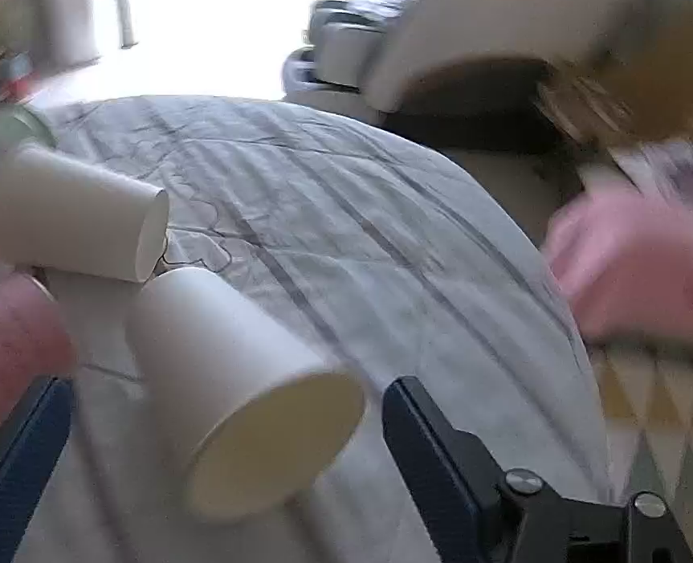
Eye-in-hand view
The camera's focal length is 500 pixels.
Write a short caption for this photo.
Gripper near tipped-over paper cups
From where this photo was taken, how far away is the white paper cup at (73, 220)?
210 millimetres
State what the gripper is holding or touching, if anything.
The gripper doesn't appear to be holding anything; its jaws are open, with a white paper cup lying between them.
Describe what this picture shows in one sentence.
A gripper reaches over a round table covered with a pale striped cloth, where white paper cups lie on their sides near a reddish-pink object, with a blurry, cluttered room behind.
